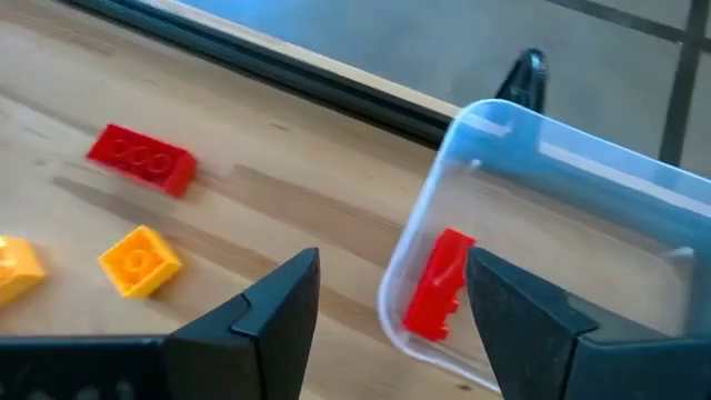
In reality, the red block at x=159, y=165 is 3 centimetres wide.
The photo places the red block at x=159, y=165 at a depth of 25 centimetres.
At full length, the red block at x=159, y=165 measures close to 7 centimetres.
